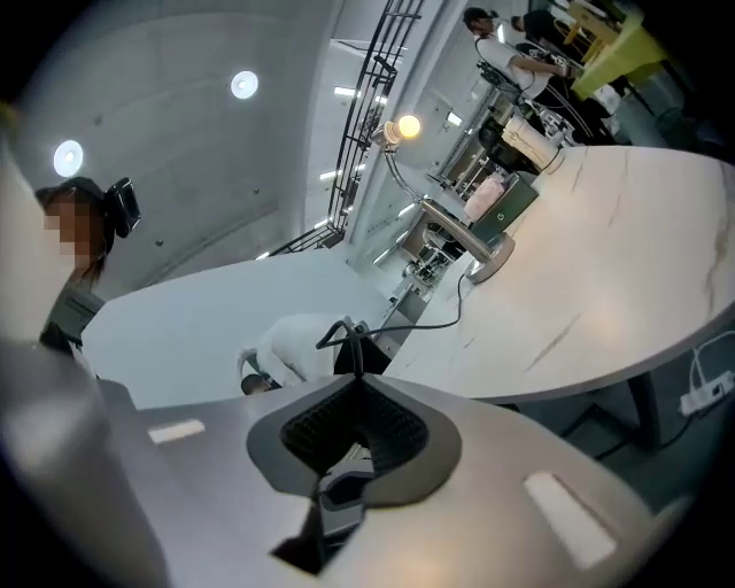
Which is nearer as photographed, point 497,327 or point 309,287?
point 497,327

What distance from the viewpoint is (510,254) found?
11.94 inches

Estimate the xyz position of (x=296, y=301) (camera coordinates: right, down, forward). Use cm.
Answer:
(-79.5, 11.9, 201.0)

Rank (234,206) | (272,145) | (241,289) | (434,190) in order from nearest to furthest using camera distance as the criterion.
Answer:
(241,289)
(434,190)
(272,145)
(234,206)

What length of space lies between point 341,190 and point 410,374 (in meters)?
4.76

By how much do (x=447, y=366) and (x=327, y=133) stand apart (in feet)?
21.92

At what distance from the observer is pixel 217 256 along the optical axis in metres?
4.97

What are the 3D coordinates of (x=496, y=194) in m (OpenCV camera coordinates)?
(0.390, -0.284, 0.396)

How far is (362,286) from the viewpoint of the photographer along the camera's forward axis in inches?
94.23

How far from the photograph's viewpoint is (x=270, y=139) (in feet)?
11.27

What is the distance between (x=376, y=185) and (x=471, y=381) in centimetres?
377.2

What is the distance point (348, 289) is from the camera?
7.565 feet

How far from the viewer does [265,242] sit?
653.5 centimetres

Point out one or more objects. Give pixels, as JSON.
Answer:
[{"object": "black cable", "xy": [357, 354]}]

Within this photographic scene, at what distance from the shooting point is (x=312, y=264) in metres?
2.33

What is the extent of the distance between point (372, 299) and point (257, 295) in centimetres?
145.3

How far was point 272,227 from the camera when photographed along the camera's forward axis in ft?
20.40

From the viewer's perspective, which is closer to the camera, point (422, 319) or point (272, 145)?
point (422, 319)
